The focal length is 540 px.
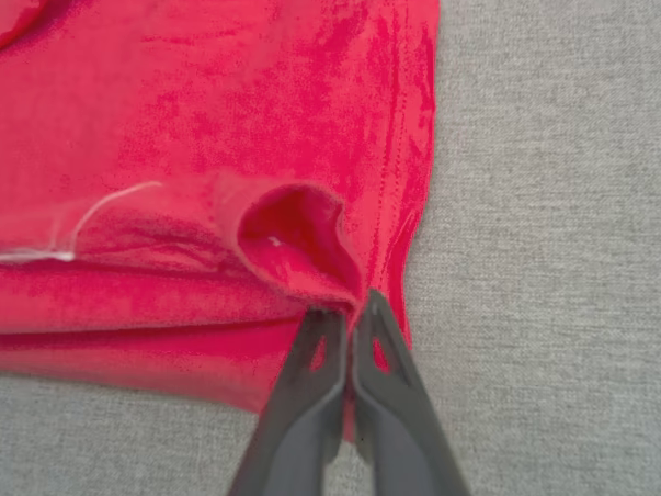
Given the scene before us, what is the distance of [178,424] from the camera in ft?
0.58

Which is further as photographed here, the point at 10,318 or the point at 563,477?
the point at 10,318

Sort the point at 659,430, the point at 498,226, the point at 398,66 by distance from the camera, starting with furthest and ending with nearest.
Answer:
the point at 398,66
the point at 498,226
the point at 659,430

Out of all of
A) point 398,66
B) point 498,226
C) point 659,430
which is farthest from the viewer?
point 398,66

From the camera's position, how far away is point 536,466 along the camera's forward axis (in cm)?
14.8

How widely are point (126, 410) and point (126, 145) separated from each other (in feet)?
0.34

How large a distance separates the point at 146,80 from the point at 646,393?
0.696ft

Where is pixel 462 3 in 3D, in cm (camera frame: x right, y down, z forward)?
(5.2, -9.6, 21.2)

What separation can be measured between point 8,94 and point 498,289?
233mm

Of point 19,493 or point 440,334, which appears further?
point 19,493

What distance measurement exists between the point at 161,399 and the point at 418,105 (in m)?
0.14

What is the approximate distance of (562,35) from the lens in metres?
0.20

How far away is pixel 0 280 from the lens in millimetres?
193

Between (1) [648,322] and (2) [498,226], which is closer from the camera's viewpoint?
(1) [648,322]

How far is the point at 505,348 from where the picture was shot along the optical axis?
0.525ft

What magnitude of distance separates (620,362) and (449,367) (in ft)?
0.15

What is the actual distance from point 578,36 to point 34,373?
0.23 meters

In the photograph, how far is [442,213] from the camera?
7.05 inches

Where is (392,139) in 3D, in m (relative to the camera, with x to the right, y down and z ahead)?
(0.021, -0.037, 0.186)

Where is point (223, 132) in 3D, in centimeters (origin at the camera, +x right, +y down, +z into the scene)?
(-4.1, -4.4, 20.6)

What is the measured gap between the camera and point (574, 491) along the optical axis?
144 mm

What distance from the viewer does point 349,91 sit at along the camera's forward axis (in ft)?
0.65

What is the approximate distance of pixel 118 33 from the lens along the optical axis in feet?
0.81
